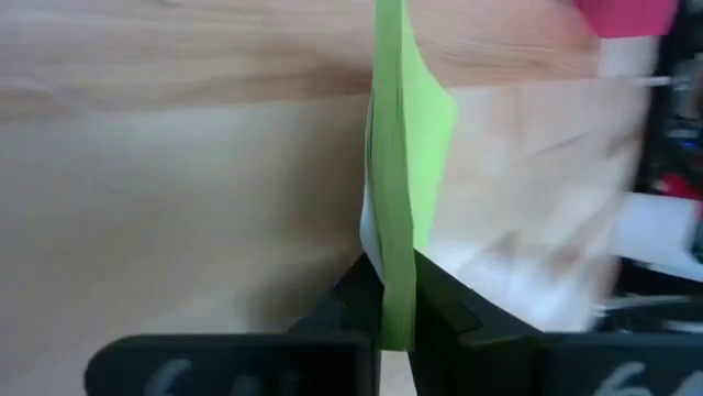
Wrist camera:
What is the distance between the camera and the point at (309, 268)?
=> About 112 mm
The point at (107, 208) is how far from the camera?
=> About 71 mm
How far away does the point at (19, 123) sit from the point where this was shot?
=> About 60 mm
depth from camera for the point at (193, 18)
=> About 76 mm
